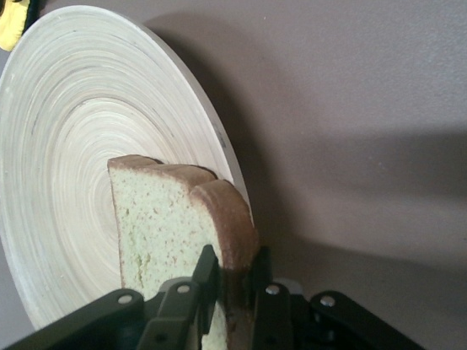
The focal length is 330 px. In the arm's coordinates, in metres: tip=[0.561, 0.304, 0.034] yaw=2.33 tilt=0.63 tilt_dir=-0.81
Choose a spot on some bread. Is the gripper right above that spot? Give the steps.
Bread: pixel (169, 215)
Spot straight below the gripper: (270, 248)
Gap right in the image ~ -0.032 m
Gap up in the image ~ 0.026 m
Image right, in the arm's axes = (cos(yaw), sin(yaw)) = (cos(2.33), sin(2.33)) = (-0.688, 0.725)
Image up, in the arm's axes = (-sin(yaw), cos(yaw)) = (-0.725, -0.688)
Move = gap right * image right + gap up * image up = -0.032 * (-0.688, 0.725) + 0.026 * (-0.725, -0.688) = (0.003, -0.041) m
New position = tip + move = (0.561, 0.304) + (0.003, -0.041) = (0.564, 0.263) m
Length of the move = sqrt(0.003**2 + (-0.041)**2) = 0.041 m
Lined up (within 0.02 m)? 0.041 >= 0.02, so no
